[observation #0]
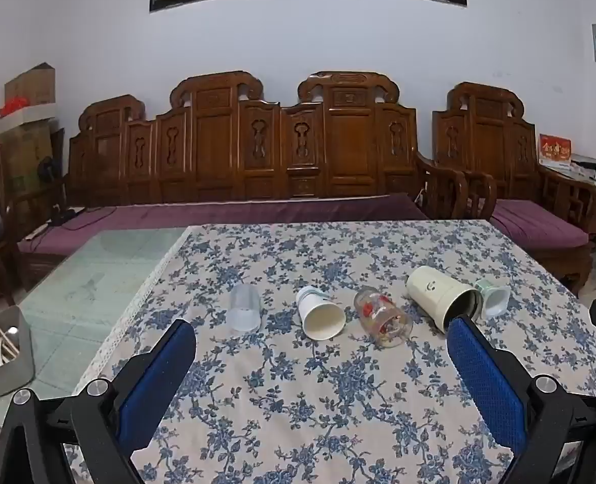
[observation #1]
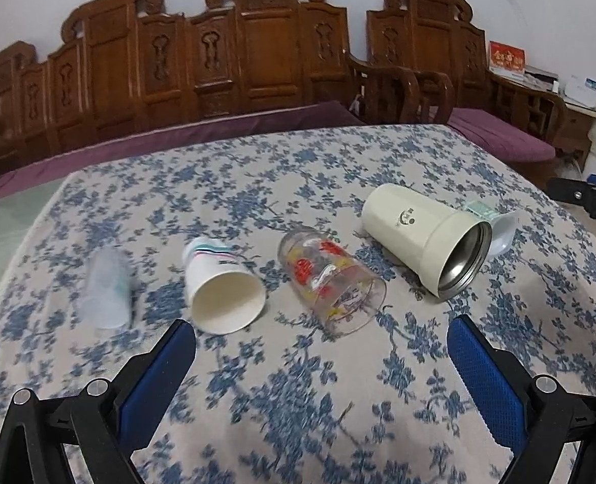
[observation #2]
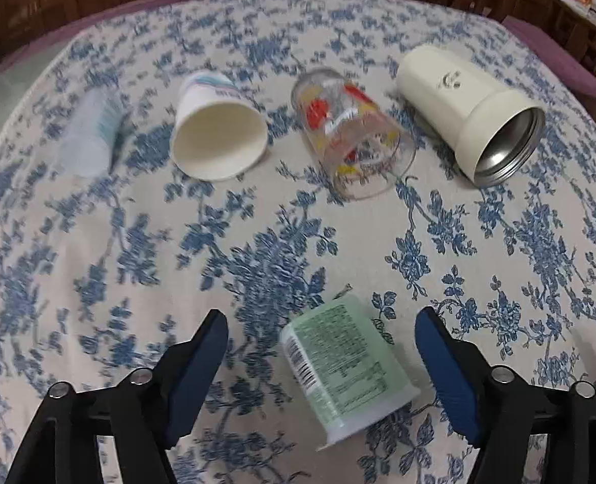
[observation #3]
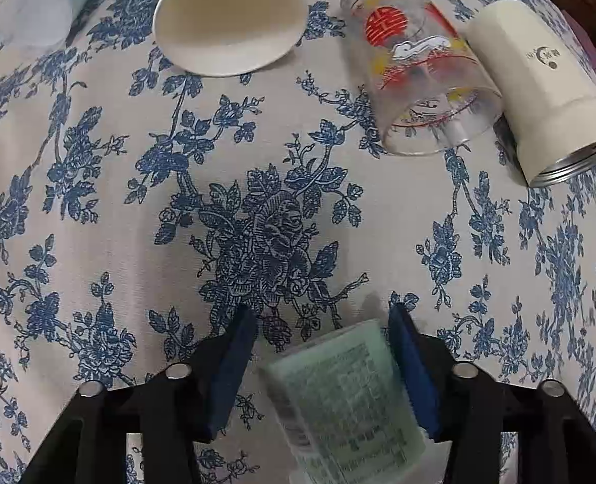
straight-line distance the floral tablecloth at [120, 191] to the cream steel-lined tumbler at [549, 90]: 24.4 centimetres
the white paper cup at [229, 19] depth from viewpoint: 12.0 centimetres
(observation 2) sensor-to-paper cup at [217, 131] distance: 21.2 centimetres
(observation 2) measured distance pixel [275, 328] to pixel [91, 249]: 16.0 centimetres
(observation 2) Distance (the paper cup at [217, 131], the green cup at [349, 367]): 17.8 centimetres
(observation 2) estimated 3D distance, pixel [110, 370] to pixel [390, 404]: 17.2 centimetres
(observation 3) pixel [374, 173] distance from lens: 15.5 centimetres
